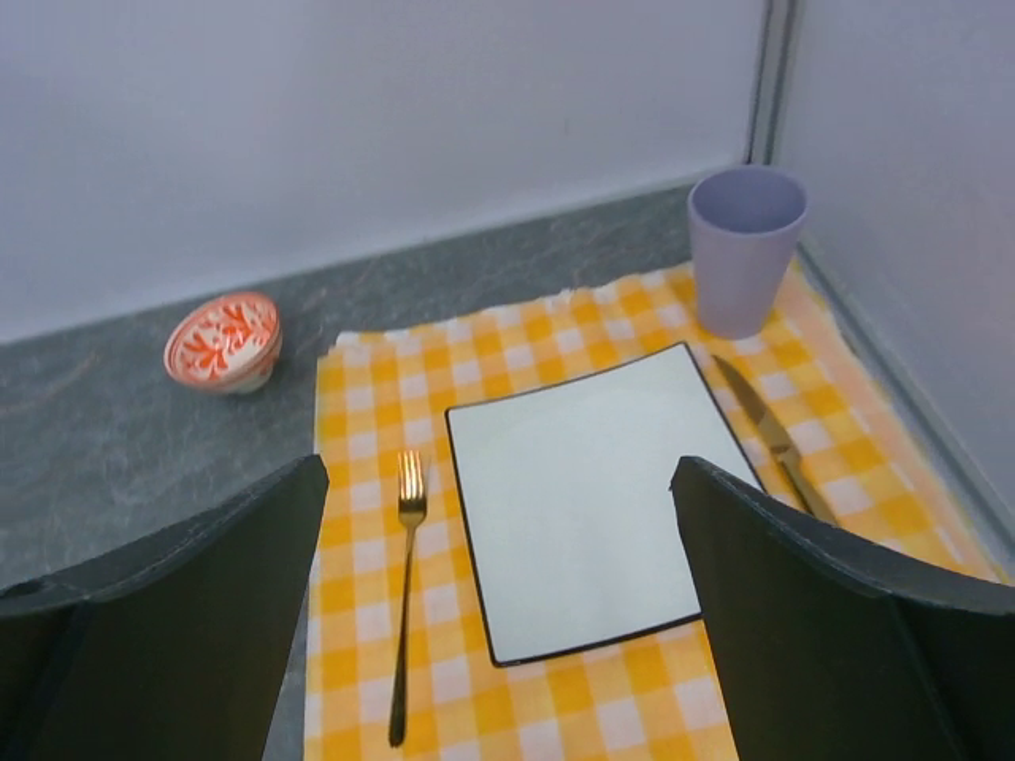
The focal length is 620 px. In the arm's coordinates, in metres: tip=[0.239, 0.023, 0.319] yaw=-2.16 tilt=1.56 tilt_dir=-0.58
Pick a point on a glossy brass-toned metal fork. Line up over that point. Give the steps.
Glossy brass-toned metal fork: at (409, 463)
Going straight down, the gripper lands at: (597, 722)
Offset right in the image ~ -0.136 m
Offset up in the image ~ 0.199 m
Image right, in the arm's axes = (cos(yaw), sin(yaw)) = (cos(-2.16), sin(-2.16)) = (-0.556, -0.831)
Image up, in the arm's axes = (-sin(yaw), cos(yaw)) = (0.831, -0.556)
Move = offset right * image right + offset up * image up = -0.136 * (-0.556, -0.831) + 0.199 * (0.831, -0.556) = (0.241, 0.002) m
Target = tip + move = (0.239, 0.023) + (0.241, 0.002) = (0.480, 0.025) m
Length of the move = sqrt(0.241**2 + 0.002**2) = 0.241 m
Lined up already (within 0.02 m)? 0.241 >= 0.02, so no
